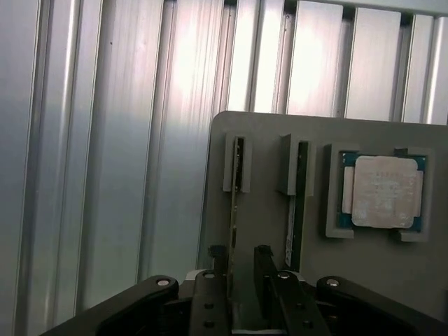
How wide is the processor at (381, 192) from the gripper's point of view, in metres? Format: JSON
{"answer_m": 0.049}

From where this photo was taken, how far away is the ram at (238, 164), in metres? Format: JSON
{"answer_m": 0.158}

